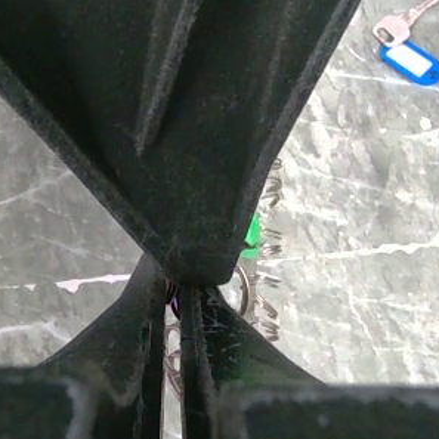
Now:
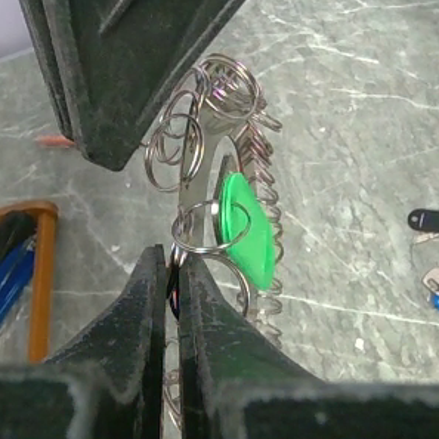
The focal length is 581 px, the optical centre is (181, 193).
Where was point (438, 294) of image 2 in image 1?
[387, 45]
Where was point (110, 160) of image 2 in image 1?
moved
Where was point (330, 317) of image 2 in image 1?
hidden
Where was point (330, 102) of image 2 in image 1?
out of view
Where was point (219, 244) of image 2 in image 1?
moved
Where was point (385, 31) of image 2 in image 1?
out of view
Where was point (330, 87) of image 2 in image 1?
out of view
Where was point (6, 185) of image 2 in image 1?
out of view
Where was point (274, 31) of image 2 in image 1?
out of view
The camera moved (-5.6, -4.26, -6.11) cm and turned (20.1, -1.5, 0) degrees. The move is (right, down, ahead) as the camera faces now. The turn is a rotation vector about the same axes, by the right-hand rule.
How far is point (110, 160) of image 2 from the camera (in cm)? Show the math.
In image 1: it moved, so can't triangulate
Depth ≈ 14.6 cm
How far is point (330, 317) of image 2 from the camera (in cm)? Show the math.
In image 1: hidden, so can't triangulate
Depth ≈ 51.1 cm
